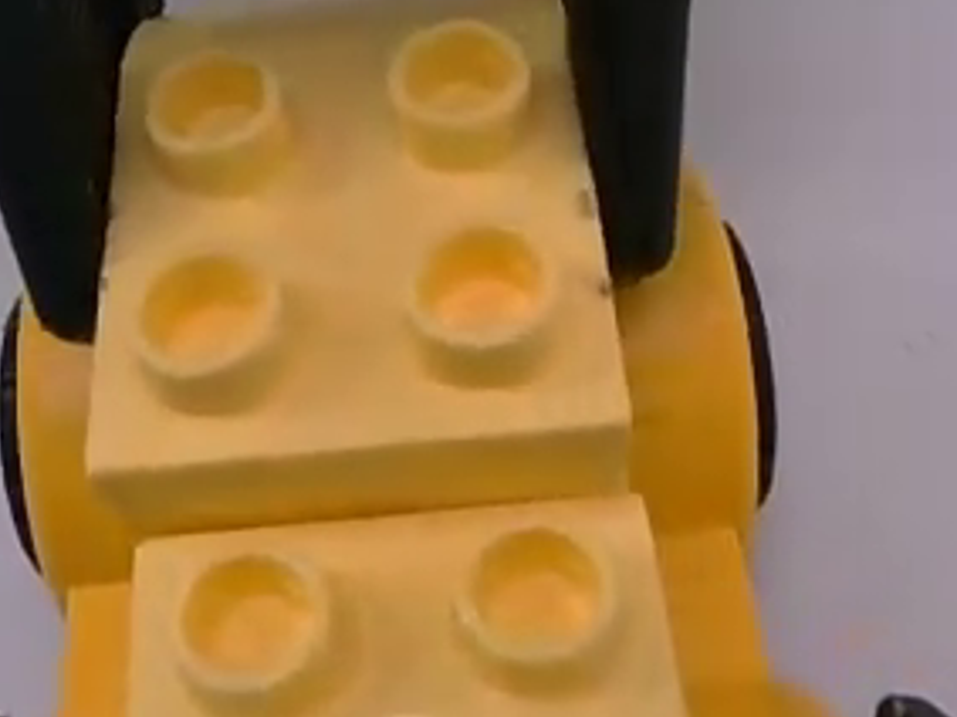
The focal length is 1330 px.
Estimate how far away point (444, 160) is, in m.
0.085
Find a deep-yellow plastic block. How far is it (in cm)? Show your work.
Position in the image: (360, 319)
Edge pixels: (107, 279), (599, 235)
Size in the image = sqrt((599 - 107)**2 + (279 - 235)**2) = 494 px
Real size ~ 3.1 cm
Distance = focal length * real size / size in the image = 1330 * 3.1 / 494 = 8.3 cm
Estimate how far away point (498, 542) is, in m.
0.076
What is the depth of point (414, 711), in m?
0.071
